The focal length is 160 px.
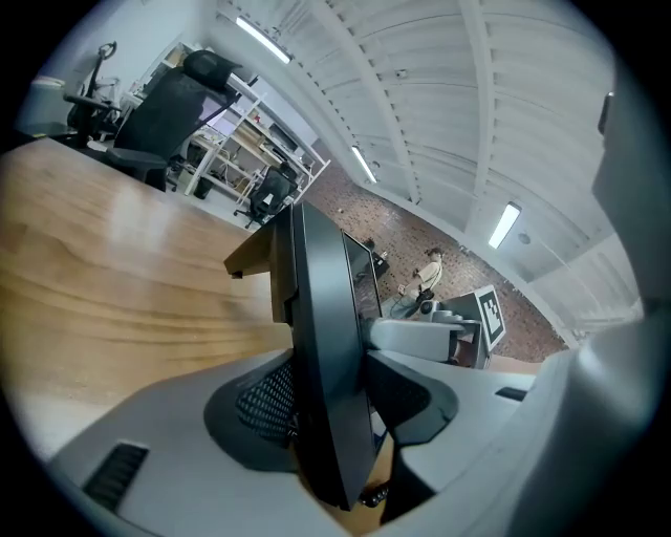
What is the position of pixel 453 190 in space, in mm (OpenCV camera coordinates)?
(2257, -1452, 2444)

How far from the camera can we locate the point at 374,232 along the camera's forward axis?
410.7 centimetres

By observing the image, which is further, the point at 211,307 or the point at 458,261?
the point at 458,261

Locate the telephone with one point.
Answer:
[322,345]

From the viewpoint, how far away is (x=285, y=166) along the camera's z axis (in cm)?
213.2

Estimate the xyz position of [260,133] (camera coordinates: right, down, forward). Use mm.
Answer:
(-1405, -2502, 2305)

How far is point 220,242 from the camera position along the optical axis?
0.236 meters

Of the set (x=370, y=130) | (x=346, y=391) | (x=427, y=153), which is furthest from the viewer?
(x=370, y=130)

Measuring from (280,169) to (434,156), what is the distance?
2553mm

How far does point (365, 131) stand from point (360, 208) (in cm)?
213.9

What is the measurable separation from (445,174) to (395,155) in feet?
3.860

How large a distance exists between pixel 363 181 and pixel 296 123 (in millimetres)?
3092

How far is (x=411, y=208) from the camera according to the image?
3.726 metres

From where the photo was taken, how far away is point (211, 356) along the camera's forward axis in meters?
0.107

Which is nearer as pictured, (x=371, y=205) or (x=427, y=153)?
(x=427, y=153)

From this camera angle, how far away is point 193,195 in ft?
5.528

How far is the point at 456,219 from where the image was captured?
3.074 m

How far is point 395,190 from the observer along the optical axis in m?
4.118
